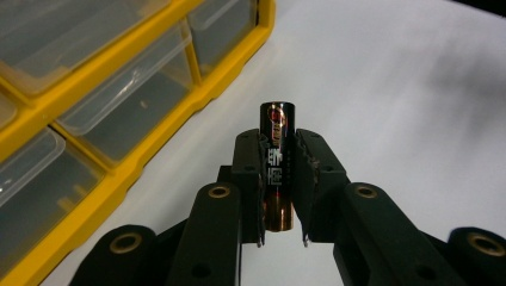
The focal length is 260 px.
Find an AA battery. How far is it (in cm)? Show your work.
Position in the image: (276, 111)
Edge pixels: (277, 101), (277, 230)
Span in pixels = 230 - 101 = 129 px
Real span ≈ 4.5 cm
Depth = focal length · real span / span in pixels = 260 · 4.5 / 129 = 9.1 cm
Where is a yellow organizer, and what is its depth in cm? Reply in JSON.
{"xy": [36, 110], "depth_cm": 14.2}
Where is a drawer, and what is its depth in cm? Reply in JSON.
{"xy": [49, 176], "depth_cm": 17.4}
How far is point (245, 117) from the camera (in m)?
0.286
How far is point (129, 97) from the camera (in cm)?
20.1
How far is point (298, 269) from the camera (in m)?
0.213
